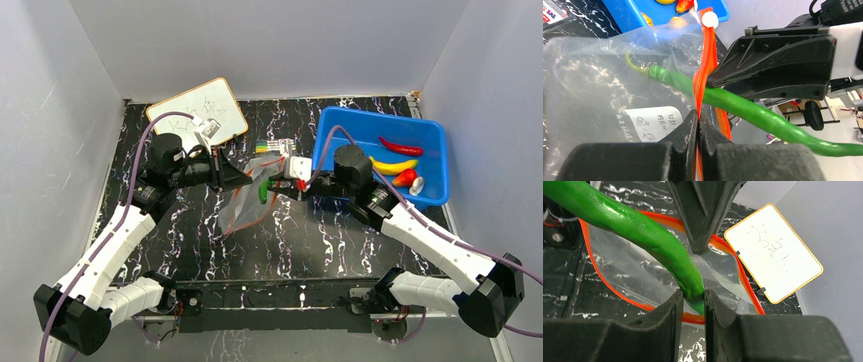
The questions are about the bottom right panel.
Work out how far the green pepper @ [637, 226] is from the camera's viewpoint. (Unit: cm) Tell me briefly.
It's roughly 8.4 cm from the lens.
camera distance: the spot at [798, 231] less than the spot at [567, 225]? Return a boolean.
False
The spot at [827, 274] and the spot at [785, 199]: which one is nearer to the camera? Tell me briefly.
I'd say the spot at [827, 274].
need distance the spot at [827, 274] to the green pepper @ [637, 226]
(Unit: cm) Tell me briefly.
~67.4 cm
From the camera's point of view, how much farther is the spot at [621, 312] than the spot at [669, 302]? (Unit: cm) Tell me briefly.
It's 25.2 cm deeper.
